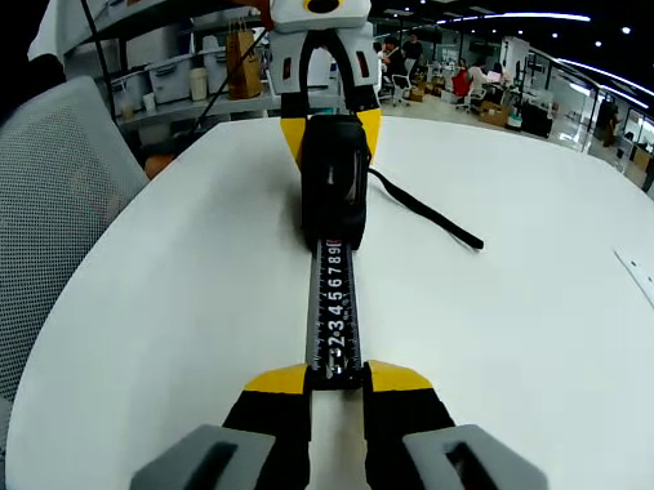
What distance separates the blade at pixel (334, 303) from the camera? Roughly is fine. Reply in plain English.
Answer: The distance between the lens and the blade at pixel (334, 303) is 0.15 metres.
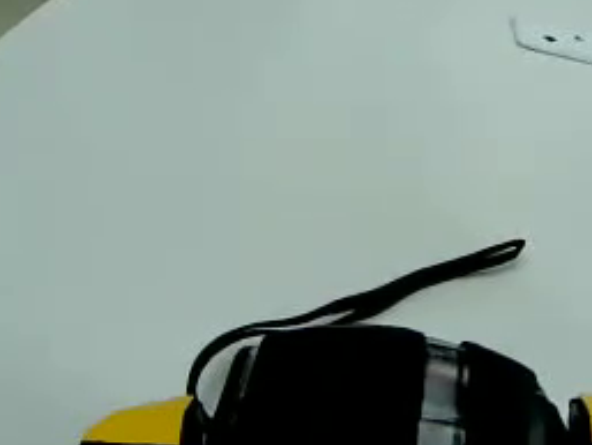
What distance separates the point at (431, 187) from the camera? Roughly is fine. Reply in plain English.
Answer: The distance between the lens and the point at (431, 187) is 0.25 metres.
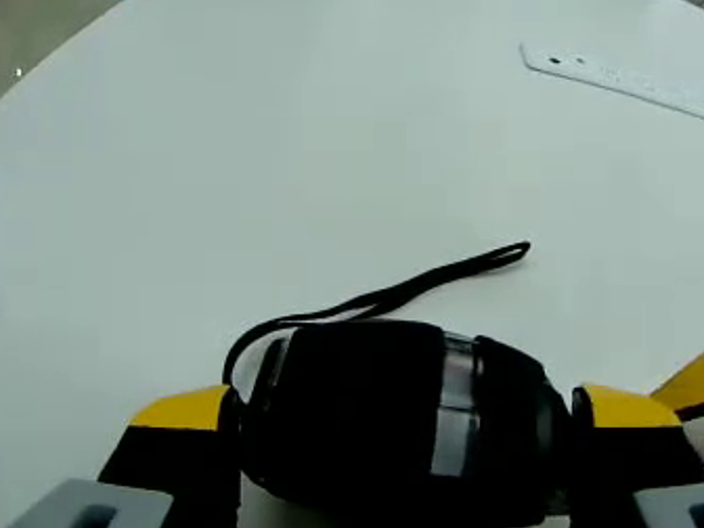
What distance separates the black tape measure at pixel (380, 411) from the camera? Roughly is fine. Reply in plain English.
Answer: The distance between the lens and the black tape measure at pixel (380, 411) is 0.09 metres.
